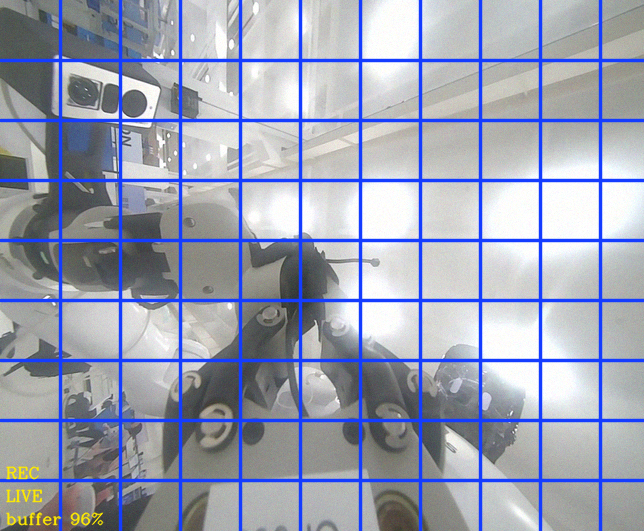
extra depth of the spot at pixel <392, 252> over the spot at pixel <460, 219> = 68 cm.
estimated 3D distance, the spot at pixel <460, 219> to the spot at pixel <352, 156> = 237 cm.
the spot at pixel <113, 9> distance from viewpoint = 325 cm.
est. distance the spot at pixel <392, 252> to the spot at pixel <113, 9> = 568 cm.
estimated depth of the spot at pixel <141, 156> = 482 cm.
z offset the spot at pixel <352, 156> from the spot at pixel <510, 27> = 170 cm.
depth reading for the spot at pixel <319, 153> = 512 cm.
